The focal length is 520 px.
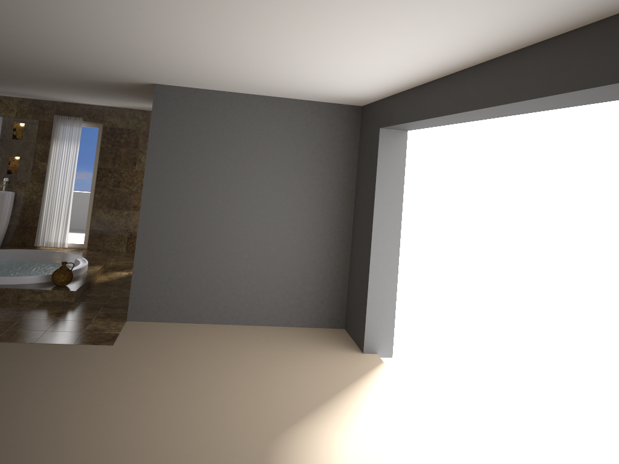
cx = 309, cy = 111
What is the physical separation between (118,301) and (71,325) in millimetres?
974

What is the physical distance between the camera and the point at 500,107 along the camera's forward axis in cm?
315

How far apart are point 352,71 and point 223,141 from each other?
225cm

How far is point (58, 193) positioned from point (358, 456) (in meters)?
7.38

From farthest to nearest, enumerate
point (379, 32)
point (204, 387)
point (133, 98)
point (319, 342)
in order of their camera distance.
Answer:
point (133, 98) > point (319, 342) > point (204, 387) > point (379, 32)

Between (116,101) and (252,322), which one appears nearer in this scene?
(252,322)

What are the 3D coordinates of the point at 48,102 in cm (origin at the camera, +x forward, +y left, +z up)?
(905, 453, 16)

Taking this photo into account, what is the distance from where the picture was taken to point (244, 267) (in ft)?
18.6

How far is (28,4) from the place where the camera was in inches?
113

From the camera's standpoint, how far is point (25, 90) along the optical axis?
7653 mm

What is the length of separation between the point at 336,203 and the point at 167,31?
10.9 ft

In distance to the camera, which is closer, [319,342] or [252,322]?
[319,342]

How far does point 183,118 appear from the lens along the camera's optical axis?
569cm

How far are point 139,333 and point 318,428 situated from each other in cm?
231

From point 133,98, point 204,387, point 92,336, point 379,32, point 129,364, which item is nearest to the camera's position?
point 379,32

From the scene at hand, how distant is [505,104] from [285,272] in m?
3.55

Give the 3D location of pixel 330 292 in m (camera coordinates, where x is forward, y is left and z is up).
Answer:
(5.81, -0.24, -2.01)

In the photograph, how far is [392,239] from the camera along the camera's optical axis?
5.21 meters

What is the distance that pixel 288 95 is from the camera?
566 cm

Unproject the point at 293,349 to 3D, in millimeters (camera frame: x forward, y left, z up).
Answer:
(5011, 154, -2280)

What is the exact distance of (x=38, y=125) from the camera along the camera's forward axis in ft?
29.5

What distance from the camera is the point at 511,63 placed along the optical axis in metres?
2.98

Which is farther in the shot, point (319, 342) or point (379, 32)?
point (319, 342)
